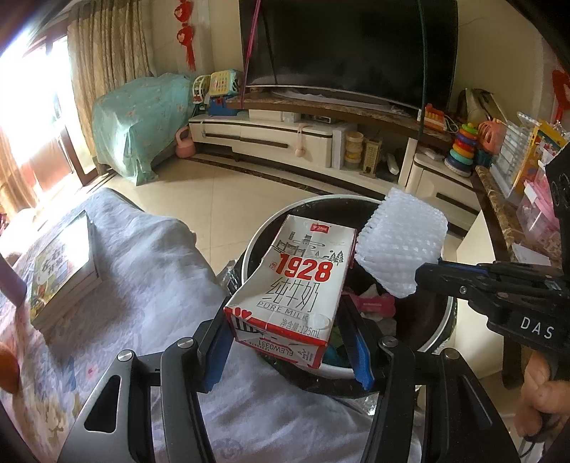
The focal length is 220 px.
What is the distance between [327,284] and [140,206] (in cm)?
148.4

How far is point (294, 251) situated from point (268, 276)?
0.071ft

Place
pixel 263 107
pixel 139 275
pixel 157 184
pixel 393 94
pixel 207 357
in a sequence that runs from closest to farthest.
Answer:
1. pixel 207 357
2. pixel 139 275
3. pixel 393 94
4. pixel 263 107
5. pixel 157 184

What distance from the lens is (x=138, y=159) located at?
1.258 meters

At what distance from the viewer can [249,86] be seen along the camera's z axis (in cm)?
113.5

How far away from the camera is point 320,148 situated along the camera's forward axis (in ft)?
3.331

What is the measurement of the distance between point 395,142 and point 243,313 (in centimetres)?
126.7

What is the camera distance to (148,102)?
1.195 meters

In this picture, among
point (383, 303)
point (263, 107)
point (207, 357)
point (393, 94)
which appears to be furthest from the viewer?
point (263, 107)

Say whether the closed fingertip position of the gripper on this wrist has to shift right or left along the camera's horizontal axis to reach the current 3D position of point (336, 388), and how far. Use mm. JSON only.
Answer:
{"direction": "right", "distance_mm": 37}

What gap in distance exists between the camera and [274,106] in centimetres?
101.2

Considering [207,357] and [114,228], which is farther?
[114,228]

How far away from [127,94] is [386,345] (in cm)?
224.4

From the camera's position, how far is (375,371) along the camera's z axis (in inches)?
2.44

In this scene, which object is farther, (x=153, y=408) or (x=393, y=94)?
(x=393, y=94)

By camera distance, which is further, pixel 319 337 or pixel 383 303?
pixel 383 303

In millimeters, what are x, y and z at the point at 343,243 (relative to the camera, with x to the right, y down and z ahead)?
(31, -1, 118)

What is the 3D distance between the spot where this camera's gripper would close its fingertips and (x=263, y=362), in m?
0.065

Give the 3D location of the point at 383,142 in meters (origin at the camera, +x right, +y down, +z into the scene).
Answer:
(0.531, -0.566, 1.047)

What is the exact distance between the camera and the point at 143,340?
0.164 m

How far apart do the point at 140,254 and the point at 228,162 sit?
1.355 metres

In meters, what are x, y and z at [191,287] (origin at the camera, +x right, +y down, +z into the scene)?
(-0.092, 0.041, 0.200)

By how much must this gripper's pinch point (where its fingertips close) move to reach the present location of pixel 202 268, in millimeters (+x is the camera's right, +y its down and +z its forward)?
(-88, -11, 92)

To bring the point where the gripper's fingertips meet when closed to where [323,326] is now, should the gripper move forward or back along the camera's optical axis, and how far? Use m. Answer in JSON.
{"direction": "back", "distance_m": 0.048}

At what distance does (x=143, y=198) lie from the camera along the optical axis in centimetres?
125.5

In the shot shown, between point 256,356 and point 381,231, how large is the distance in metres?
0.130

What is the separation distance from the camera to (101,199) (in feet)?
1.130
